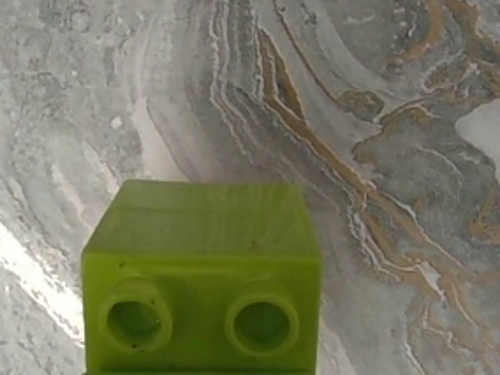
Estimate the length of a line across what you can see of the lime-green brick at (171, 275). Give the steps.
Physical span ≈ 3.1 cm
Endpoints: (83, 274), (319, 277)
Span in pixels = √((319 − 83)² + (277 − 274)²) = 236 px
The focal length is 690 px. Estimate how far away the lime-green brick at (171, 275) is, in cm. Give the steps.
Distance from the camera = focal length × physical span ÷ span in pixels = 690 × 3.1 ÷ 236 = 9.1 cm
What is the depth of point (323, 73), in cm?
15.5
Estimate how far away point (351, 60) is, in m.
0.154
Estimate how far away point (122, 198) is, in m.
0.119
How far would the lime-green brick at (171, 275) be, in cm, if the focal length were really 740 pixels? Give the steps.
Distance from the camera = focal length × physical span ÷ span in pixels = 740 × 3.1 ÷ 236 = 9.7 cm
